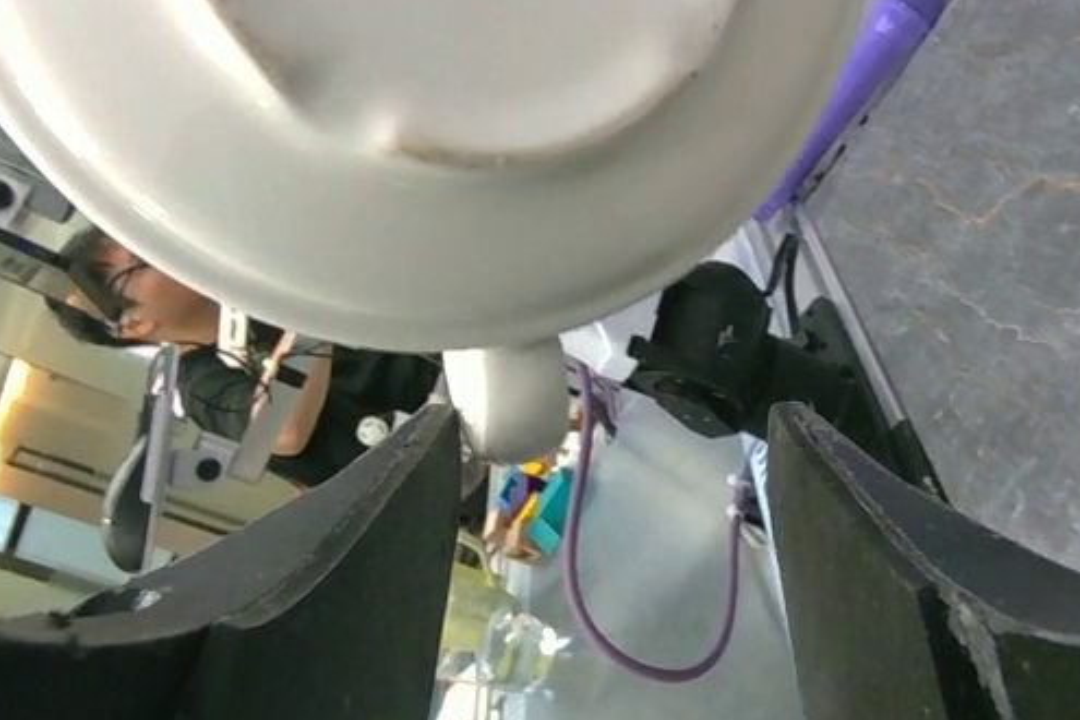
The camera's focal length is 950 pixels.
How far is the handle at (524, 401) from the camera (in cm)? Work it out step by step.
Real size ≈ 1.5 cm
Edge pixels: (458, 411), (569, 396)
Size in pixels = √((569 - 458)² + (411 - 396)²) = 112 px
Depth = focal length × real size / size in pixels = 950 × 1.5 / 112 = 12.7 cm
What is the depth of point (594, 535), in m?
0.85
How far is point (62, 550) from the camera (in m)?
4.68
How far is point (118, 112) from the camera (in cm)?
9.4
